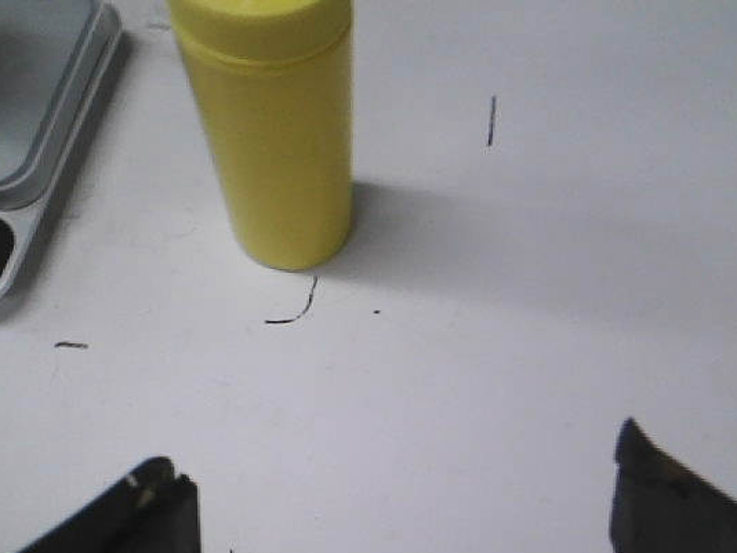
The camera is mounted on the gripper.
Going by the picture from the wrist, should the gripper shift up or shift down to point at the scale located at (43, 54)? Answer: Up.
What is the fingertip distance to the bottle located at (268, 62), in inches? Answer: About 6.3 inches.
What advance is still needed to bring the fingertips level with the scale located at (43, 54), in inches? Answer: About 10.8 inches.
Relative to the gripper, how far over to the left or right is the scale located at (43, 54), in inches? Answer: Left by 7.1 inches.
